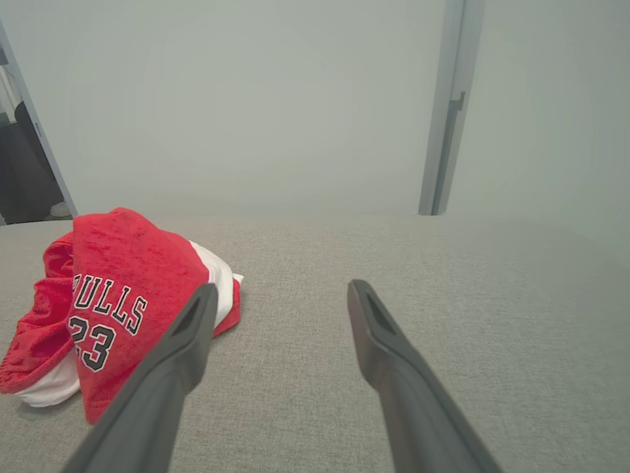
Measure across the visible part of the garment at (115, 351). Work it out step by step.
True size ≈ 14.8 cm
Edge pixels: (88, 420), (163, 231)
Size in pixels = √((163 - 88)² + (420 - 231)²) = 203 px
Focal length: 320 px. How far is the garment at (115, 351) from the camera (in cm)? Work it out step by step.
Depth = focal length × true size / size in pixels = 320 × 14.8 / 203 = 23.3 cm
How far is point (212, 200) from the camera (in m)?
0.866
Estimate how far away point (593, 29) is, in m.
0.542
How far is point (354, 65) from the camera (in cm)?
64.7
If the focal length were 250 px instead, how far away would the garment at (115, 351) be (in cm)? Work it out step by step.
Depth = focal length × true size / size in pixels = 250 × 14.8 / 203 = 18.2 cm
